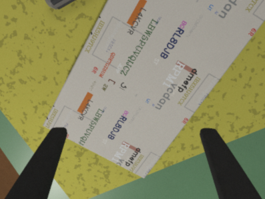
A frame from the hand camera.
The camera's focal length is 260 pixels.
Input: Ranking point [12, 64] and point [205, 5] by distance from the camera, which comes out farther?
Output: point [12, 64]
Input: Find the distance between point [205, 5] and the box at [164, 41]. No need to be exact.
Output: 37 millimeters
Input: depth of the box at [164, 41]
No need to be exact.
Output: 190 millimeters
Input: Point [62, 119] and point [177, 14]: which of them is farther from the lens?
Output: point [62, 119]
